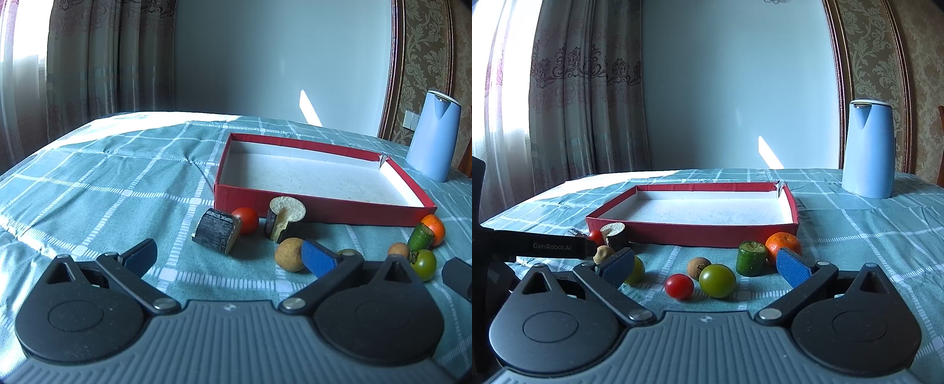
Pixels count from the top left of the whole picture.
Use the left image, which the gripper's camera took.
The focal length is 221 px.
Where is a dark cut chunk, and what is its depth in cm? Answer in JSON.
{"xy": [217, 234], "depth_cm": 16.8}
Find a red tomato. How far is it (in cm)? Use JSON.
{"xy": [246, 220], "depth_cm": 19.5}
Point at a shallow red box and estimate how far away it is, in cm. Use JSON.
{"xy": [324, 206], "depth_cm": 20.9}
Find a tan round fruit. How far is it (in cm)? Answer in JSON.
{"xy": [289, 254], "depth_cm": 16.0}
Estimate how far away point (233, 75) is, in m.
1.090
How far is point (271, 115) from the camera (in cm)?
112.5
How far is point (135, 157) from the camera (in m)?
0.334
